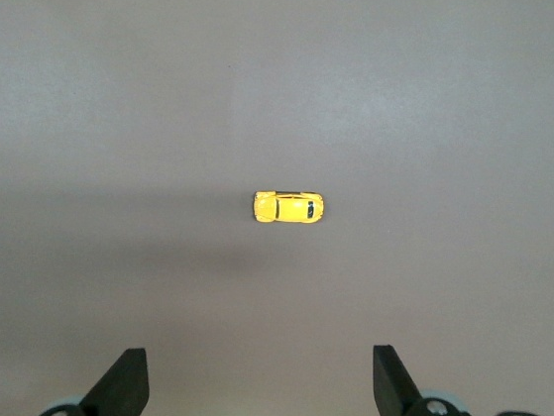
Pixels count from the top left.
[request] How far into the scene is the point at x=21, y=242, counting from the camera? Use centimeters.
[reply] 63.8
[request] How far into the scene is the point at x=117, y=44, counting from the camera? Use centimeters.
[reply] 57.4
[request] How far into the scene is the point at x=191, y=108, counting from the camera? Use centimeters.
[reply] 58.4
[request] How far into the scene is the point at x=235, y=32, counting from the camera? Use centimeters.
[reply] 56.1
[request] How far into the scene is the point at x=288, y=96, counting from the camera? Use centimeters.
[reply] 57.3
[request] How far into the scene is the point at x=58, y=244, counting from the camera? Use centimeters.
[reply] 63.5
